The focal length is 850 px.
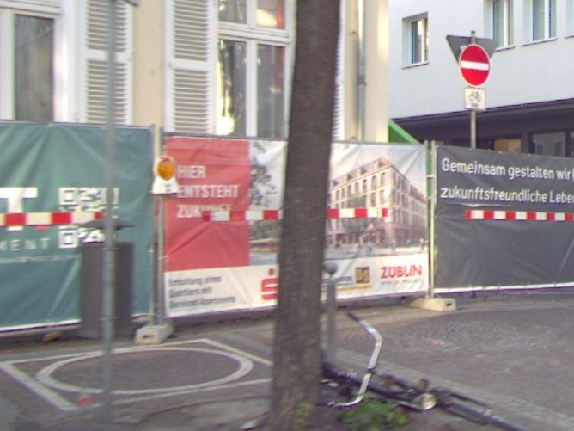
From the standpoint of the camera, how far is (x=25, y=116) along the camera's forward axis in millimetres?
8741

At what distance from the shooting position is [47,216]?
8.02 meters

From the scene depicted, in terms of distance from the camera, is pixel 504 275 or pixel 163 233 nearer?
pixel 163 233

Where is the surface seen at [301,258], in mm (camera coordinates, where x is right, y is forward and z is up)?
(98, 5280, -251)

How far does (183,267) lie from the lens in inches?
345

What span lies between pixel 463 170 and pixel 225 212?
3366 mm

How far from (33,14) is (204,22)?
5.72 feet

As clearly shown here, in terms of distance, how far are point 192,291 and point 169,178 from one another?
1125 mm

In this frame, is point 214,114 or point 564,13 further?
point 564,13

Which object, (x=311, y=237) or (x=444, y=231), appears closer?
(x=311, y=237)

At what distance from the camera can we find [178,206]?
8.77 meters

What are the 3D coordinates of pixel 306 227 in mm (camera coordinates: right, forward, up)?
(131, 5269, -70)

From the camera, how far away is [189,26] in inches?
369

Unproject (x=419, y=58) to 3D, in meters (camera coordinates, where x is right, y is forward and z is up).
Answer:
(4.49, 28.24, 5.05)

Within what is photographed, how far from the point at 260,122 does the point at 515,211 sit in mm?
4073

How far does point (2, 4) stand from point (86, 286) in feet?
13.2

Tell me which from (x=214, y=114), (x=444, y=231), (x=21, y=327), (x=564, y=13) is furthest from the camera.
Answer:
(x=564, y=13)

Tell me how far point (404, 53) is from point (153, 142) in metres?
21.1

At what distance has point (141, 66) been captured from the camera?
9147mm

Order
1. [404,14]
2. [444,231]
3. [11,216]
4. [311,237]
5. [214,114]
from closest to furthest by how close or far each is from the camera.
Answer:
[311,237]
[11,216]
[214,114]
[444,231]
[404,14]

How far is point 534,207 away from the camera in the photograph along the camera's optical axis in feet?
36.8

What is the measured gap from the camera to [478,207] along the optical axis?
10732mm

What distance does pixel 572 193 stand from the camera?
11671 mm
